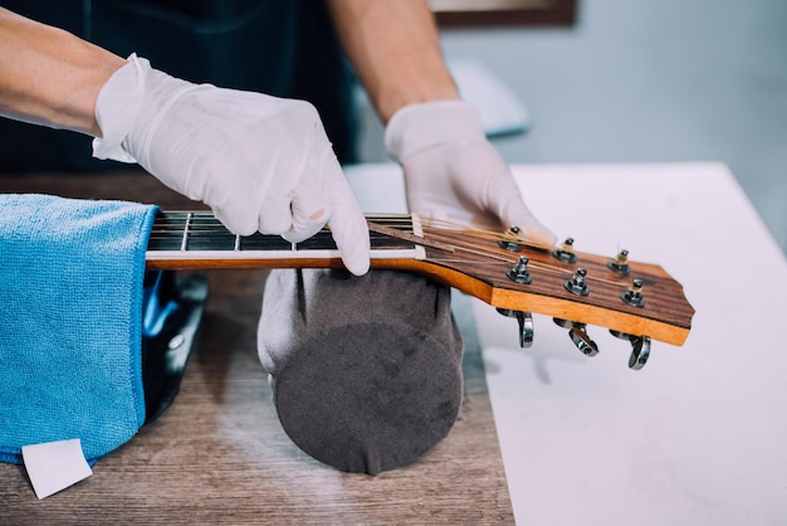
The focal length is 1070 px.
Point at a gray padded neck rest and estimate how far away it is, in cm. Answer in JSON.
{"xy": [361, 365], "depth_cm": 59.6}
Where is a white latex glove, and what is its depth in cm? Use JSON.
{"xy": [234, 155], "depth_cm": 59.4}
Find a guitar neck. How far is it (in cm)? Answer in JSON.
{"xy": [451, 268], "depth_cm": 62.2}
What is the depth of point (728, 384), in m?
0.683
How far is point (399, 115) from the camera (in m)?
0.810
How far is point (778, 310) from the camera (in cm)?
74.9
